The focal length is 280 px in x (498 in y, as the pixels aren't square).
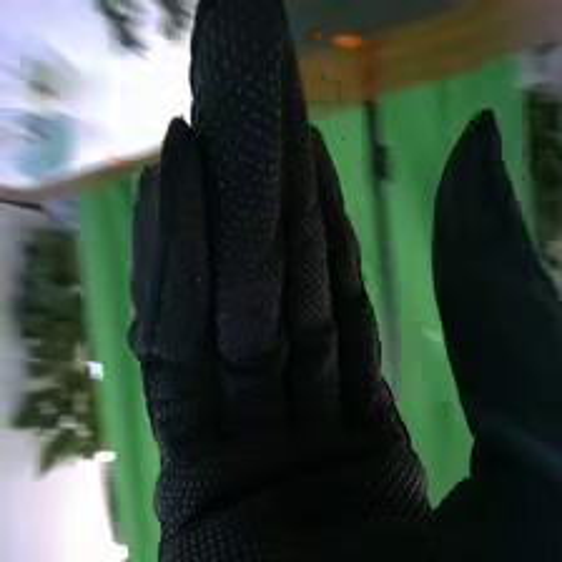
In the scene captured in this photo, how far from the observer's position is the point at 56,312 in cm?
247.9

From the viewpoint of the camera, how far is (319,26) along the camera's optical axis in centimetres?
26.5

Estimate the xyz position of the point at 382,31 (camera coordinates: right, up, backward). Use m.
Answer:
(0.101, 0.143, -0.288)

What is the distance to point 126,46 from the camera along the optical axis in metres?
0.22

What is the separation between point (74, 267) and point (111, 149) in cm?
279.2

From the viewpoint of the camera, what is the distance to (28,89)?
23.1cm

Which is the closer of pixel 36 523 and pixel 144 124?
pixel 144 124

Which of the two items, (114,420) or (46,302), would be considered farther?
(46,302)

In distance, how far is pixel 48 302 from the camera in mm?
2459

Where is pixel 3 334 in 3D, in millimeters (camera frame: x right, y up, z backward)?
(-2310, -259, -2323)

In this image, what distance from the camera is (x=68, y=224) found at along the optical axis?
8.423 ft

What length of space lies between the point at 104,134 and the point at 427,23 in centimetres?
35.4

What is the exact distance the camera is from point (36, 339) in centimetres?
246.0

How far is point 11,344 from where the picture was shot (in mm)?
2369

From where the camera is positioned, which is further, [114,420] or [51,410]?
[51,410]

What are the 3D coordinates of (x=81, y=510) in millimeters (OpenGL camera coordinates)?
(-2122, -1366, -2946)

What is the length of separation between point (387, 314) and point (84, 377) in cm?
311.6

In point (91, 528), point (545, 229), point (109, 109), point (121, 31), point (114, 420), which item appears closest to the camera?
point (121, 31)

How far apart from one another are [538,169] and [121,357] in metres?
3.00

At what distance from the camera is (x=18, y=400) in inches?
94.63

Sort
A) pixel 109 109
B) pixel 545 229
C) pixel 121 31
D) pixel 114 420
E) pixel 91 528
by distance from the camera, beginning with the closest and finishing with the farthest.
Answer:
1. pixel 121 31
2. pixel 109 109
3. pixel 114 420
4. pixel 545 229
5. pixel 91 528

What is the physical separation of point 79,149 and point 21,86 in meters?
0.10
